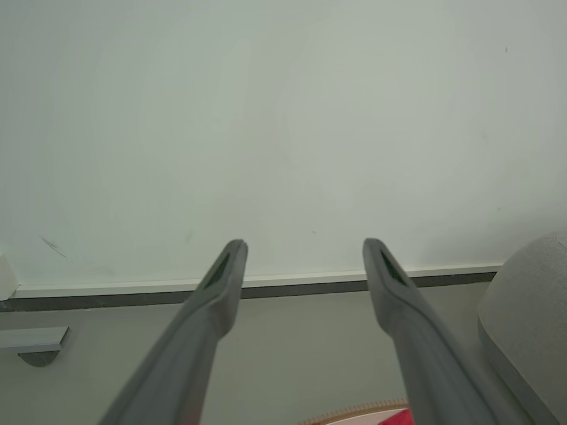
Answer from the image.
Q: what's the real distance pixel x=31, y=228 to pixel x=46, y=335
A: 20.9 cm
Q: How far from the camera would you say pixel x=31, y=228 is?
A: 57.3 cm
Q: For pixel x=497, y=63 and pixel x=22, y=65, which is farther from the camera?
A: pixel x=497, y=63
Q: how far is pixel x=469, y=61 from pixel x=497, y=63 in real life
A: 6.0 cm
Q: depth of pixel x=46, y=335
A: 52.3 cm
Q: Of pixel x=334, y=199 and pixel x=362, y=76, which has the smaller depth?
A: pixel x=362, y=76
